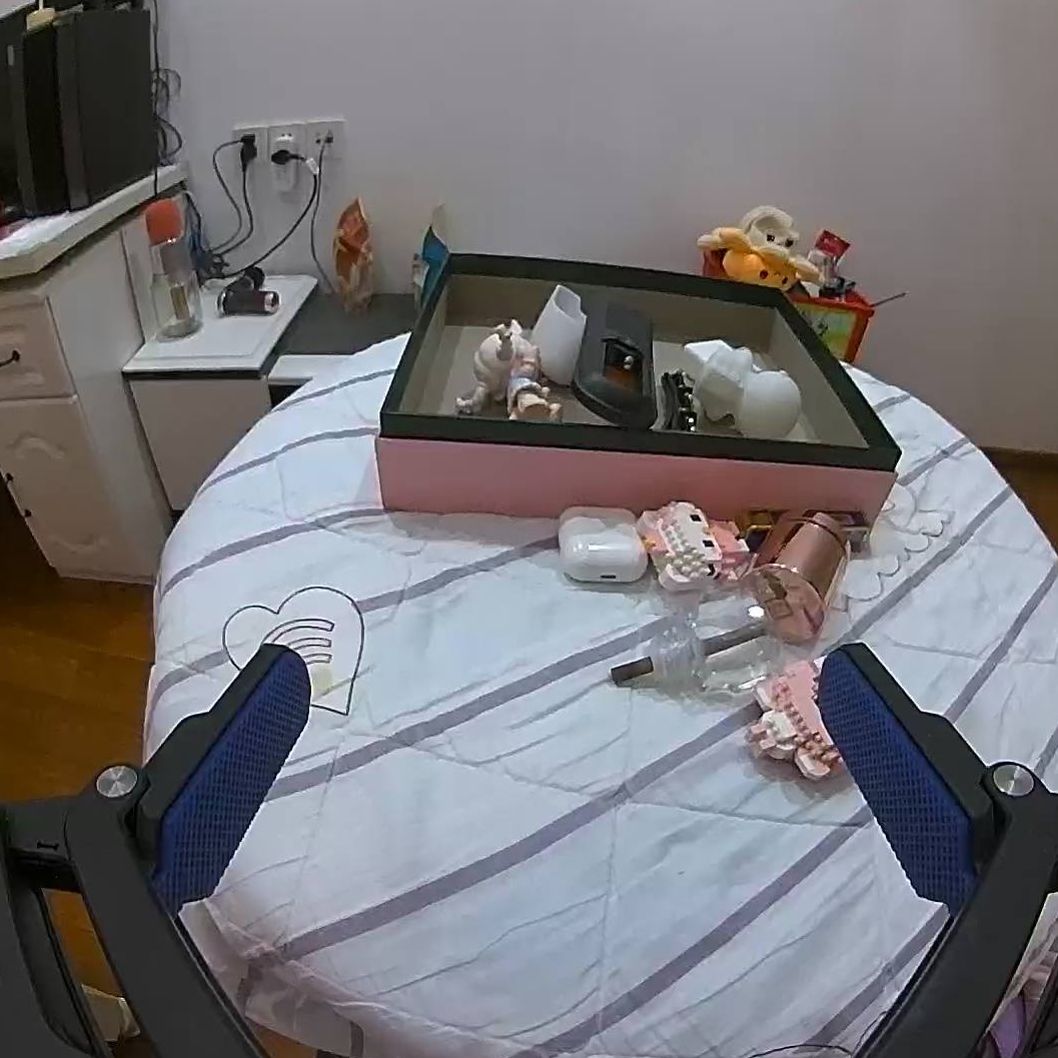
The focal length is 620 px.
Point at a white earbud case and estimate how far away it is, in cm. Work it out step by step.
Position in the image: (598, 543)
Edge pixels: (559, 545), (644, 545)
Apparent span = 644 - 559 = 85 px
Physical span ≈ 4.1 cm
Depth = focal length * physical span / apparent span = 620 * 4.1 / 85 = 29.9 cm
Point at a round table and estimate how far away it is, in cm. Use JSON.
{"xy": [472, 774], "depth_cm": 21.1}
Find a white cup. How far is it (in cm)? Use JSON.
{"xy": [558, 329], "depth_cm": 40.6}
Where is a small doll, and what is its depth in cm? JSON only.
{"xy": [509, 372], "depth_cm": 37.5}
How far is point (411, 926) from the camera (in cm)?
16.1
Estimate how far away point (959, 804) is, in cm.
6.0
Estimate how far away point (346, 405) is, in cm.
38.7
